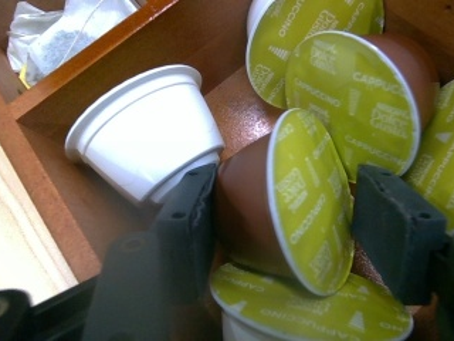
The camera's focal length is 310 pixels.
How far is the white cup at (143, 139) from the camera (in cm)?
10.1
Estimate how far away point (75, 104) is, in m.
0.10
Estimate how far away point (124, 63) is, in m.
0.10
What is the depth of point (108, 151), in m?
0.09
